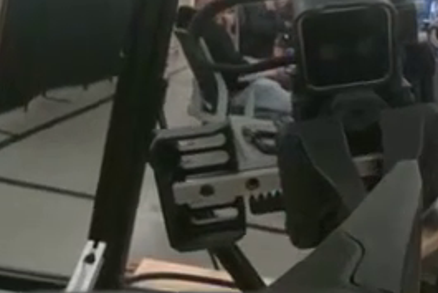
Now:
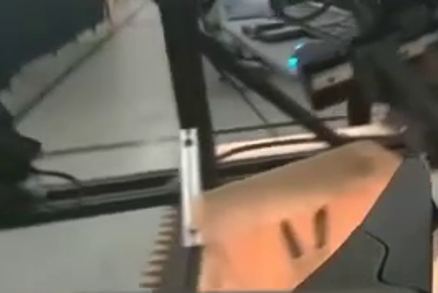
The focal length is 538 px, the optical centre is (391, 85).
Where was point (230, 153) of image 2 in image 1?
[152, 275]
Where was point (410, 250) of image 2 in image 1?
on the gripper
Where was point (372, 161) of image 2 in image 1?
out of view
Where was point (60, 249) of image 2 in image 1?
out of view
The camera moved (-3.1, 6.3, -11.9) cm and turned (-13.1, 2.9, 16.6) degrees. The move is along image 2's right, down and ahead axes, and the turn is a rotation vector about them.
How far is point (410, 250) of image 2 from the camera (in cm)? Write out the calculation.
Same point in image 1: it moves with the camera, so can't triangulate
Depth ~ 6.7 cm
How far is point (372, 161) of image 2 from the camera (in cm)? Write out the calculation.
Same point in image 1: out of view, so can't triangulate
Depth ~ 73.0 cm
